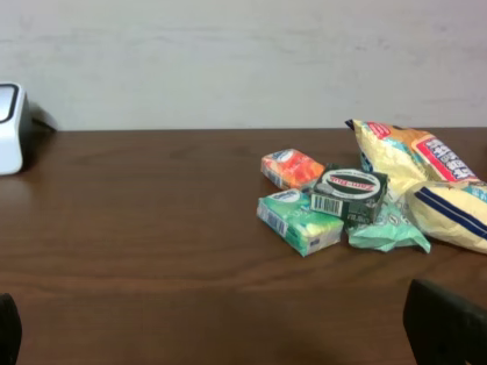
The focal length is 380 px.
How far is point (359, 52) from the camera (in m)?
0.563
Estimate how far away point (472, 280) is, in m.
0.337
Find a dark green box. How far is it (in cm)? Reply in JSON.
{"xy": [350, 192], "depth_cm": 36.7}
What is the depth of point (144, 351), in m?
0.272
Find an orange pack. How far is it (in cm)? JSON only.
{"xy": [292, 167], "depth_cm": 45.6}
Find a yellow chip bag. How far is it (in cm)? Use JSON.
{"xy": [439, 186], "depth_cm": 34.8}
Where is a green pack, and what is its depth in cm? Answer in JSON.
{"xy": [301, 220], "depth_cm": 36.6}
